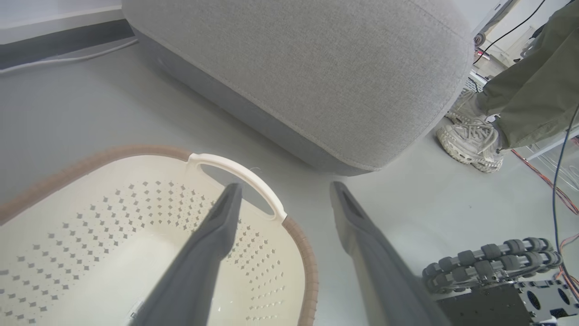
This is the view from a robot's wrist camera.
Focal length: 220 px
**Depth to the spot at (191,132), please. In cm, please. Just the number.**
42.3

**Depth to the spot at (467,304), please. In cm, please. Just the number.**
33.4

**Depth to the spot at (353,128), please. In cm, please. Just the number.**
32.0

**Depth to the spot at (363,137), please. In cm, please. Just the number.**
32.3

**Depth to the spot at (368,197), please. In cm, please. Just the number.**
51.8

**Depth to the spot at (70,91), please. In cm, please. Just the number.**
37.1

